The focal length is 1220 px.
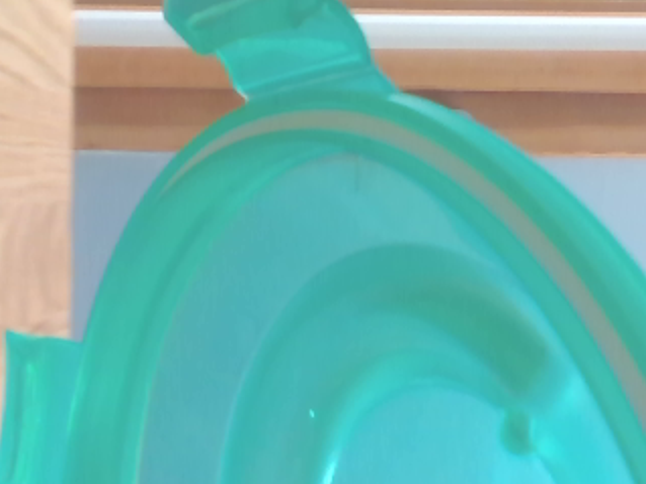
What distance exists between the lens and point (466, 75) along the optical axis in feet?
6.189

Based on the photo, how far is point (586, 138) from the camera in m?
1.881

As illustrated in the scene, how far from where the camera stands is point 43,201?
1.762 feet

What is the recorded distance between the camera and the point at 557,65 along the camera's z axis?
1843mm

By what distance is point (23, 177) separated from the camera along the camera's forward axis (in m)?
0.516

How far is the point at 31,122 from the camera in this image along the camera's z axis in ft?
1.703

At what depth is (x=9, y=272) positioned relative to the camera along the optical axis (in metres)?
0.509

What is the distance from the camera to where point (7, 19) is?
1.622 feet

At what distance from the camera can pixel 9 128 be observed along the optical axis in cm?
50.1

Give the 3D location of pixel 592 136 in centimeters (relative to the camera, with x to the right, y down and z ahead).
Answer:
(41.8, -16.3, 187.8)
